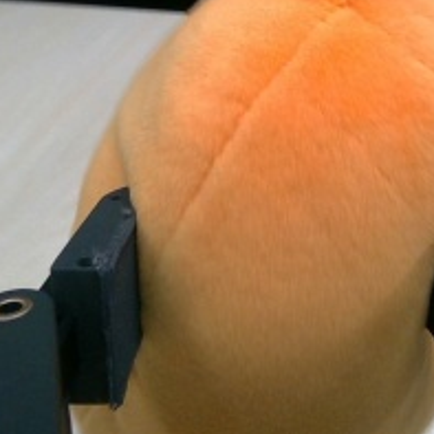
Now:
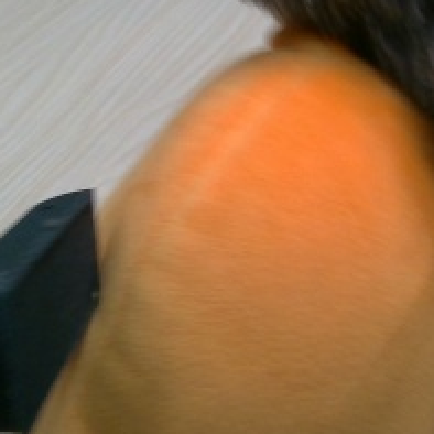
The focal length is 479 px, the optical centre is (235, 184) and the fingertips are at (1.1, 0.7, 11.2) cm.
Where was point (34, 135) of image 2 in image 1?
out of view
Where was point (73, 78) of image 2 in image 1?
[15, 135]
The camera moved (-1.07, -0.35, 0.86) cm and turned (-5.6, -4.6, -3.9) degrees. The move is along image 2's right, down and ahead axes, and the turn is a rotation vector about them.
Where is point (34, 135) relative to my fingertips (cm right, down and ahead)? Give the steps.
Same point in image 1: out of view, so can't triangulate
Depth by eye ~ 28.7 cm
Right of the camera = (x - centre x) * depth / focal length = (34 - 235) * 28.7 / 479 = -12.0 cm
Down from the camera = (y - centre y) * depth / focal length = (135 - 184) * 28.7 / 479 = -2.9 cm
From the fingertips = (right, down, depth) - fingertips = (-12.0, -2.9, 28.7) - (1.1, 0.7, 11.2) = (-13.1, -3.6, 17.5) cm
Would the fingertips close on that exact spot? no
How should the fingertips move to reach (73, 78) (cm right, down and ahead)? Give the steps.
Same point in image 1: (15, 135)
Lens distortion: small, but the shift is too small to rely on once the turn is undone
Depth by eye ~ 32.7 cm
Right of the camera = (x - centre x) * depth / focal length = (73 - 235) * 32.7 / 479 = -11.1 cm
Down from the camera = (y - centre y) * depth / focal length = (78 - 184) * 32.7 / 479 = -7.2 cm
From the fingertips = (right, down, depth) - fingertips = (-11.1, -7.2, 32.7) - (1.1, 0.7, 11.2) = (-12.2, -7.9, 21.5) cm
Would the fingertips close on that exact spot? no
